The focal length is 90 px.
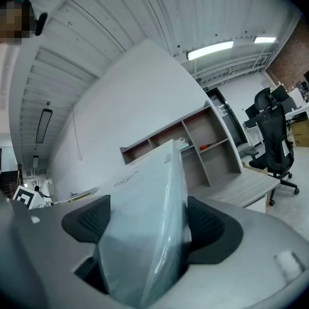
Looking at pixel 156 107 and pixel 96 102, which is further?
pixel 96 102

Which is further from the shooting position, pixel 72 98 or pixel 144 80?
pixel 72 98

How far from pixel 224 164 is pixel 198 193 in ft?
1.12

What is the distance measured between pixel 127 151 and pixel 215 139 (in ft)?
2.64

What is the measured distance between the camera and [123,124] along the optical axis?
0.98 metres

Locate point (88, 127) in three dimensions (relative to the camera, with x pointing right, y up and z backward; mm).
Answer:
(-1050, 431, -1219)

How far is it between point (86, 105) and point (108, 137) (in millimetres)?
900

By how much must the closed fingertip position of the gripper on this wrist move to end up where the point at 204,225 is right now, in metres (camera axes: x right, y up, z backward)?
(0.052, -0.002, 0.052)

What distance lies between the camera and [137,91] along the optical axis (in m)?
0.91

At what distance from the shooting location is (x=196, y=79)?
2.07 m

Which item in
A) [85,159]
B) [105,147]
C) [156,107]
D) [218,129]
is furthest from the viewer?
[85,159]

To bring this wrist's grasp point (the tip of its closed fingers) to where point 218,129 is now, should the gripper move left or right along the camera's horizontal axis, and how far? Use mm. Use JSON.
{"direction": "right", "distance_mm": 529}

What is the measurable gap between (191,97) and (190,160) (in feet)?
1.88

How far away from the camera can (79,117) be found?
1.32 metres

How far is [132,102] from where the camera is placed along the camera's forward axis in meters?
0.93

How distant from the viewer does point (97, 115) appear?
1.13 metres

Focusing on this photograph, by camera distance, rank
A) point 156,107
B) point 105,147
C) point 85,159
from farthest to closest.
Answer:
point 85,159 > point 105,147 > point 156,107

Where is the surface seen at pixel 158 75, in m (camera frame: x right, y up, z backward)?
(0.054, 0.876, -0.818)

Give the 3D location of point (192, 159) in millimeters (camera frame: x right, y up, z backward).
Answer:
(327, -45, -761)

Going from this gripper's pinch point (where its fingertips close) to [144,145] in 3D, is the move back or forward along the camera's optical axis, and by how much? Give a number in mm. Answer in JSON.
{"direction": "forward", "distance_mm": 798}

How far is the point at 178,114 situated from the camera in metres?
0.78

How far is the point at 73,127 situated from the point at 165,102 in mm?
1831

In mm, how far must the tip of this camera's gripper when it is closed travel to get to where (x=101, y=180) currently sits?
1325

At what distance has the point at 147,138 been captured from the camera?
74.9 centimetres

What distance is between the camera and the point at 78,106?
1.35 meters

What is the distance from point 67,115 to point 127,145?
6.498 ft

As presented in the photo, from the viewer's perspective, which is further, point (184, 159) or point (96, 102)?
point (96, 102)
